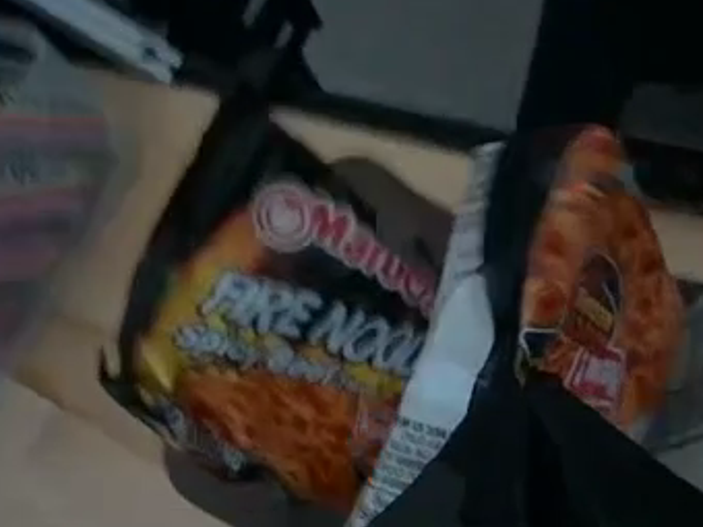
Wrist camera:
The depth of the spot at x=257, y=408 is 0.23 m.
Between the spot at x=7, y=286 and the matching dark packet at pixel x=292, y=337, the one lying at greater depth is the spot at x=7, y=286.
The spot at x=240, y=189 and the matching dark packet at pixel x=292, y=337 sit about 0.05 m from each other.
The segment joining the spot at x=75, y=346 and the spot at x=7, y=286 has a length of 0.05 m.
In this photo, of the spot at x=75, y=158 and the spot at x=247, y=414, the one closer to the camera is the spot at x=247, y=414.
Between the spot at x=240, y=189 and the spot at x=75, y=346, the one closer to the camera is the spot at x=240, y=189.
